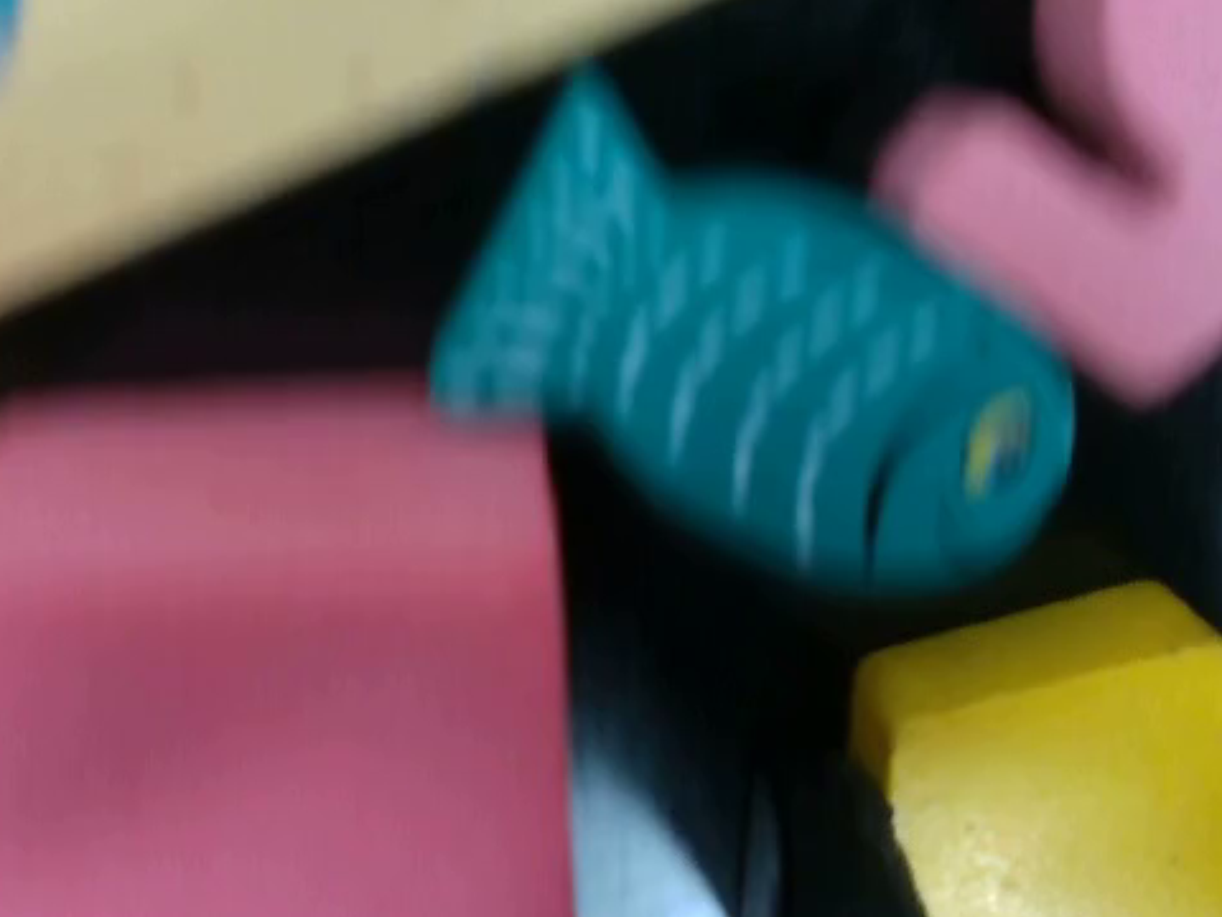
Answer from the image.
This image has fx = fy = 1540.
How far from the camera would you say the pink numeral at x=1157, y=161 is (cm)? It's roughly 10.1 centimeters from the lens.
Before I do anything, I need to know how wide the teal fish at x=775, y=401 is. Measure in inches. roughly 0.9 inches
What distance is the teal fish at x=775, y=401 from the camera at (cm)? The teal fish at x=775, y=401 sits about 10.0 centimeters away.
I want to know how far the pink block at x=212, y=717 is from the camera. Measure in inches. It's roughly 3.2 inches from the lens.
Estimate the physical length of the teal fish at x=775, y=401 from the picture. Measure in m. Around 0.041 meters, longest side.
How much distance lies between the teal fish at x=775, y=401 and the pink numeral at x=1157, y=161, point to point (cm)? Around 2.9 centimeters.
